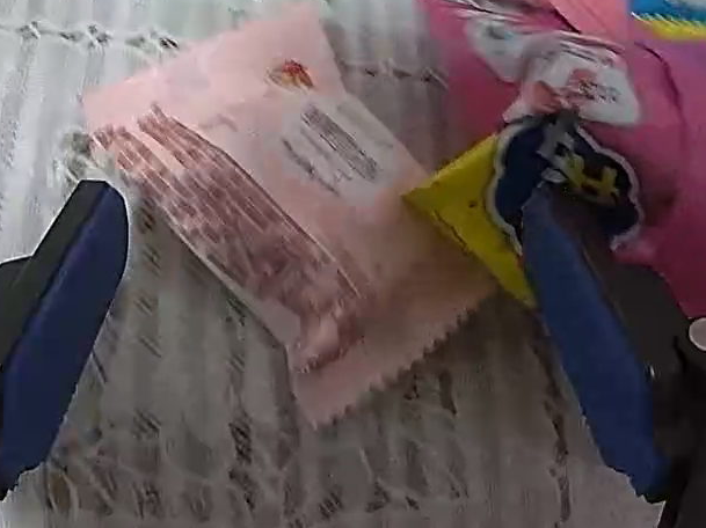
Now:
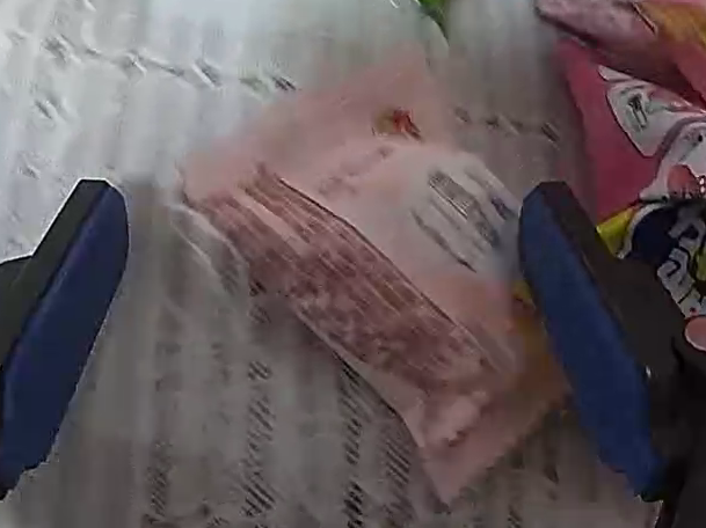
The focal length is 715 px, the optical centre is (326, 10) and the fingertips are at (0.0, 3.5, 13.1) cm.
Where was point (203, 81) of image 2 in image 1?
[93, 43]
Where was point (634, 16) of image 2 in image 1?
out of view
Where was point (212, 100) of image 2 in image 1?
[101, 59]
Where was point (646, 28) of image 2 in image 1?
out of view
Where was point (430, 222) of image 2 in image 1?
[300, 151]
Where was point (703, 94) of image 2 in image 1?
[572, 23]
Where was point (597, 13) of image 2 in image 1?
out of view
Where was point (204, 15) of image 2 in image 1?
out of view
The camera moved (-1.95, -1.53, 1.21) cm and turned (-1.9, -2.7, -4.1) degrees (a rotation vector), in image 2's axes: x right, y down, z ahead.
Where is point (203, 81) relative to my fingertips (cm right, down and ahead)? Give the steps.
Same point in image 1: (93, 43)
Lens distortion: small
Without the rotation = (93, 43) rotated by (1.9, 2.7, 4.1) degrees = (129, 4)
Shift in y = 4 - 81 = -77 px
Pixels from centre = 4 - 10 = -6 px
Depth = (focal length * move down - pixels from centre * move ahead) / shift = (715 * (-1.53) - (-6) * 1.21) / (-77) = (-1093.95 - (-7.26)) / (-77) = -1086.69 / (-77) = 14.1 cm
Right of the camera = (x - centre x) * depth / focal length = (203 - 326) * 14.1 / 715 = -2.4 cm
Down from the camera = (y - centre y) * depth / focal length = (81 - 10) * 14.1 / 715 = 1.4 cm
Offset = (right, down, depth) - fingertips = (-2.4, 1.4, 14.1) - (0.0, 3.5, 13.1) = (-2.4, -2.1, 1.0) cm
Would the fingertips close on that exact spot? maybe
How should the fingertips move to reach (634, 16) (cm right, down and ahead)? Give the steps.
Same point in image 1: out of view, so can't triangulate
Depth by eye ~ 14.9 cm
Right of the camera ~ 6.9 cm
Down from the camera ~ 0.2 cm
Offset = (right, down, depth) - fingertips = (6.9, 0.2, 14.9) - (0.0, 3.5, 13.1) = (6.9, -3.3, 1.8) cm
Would the fingertips close on that exact spot? no
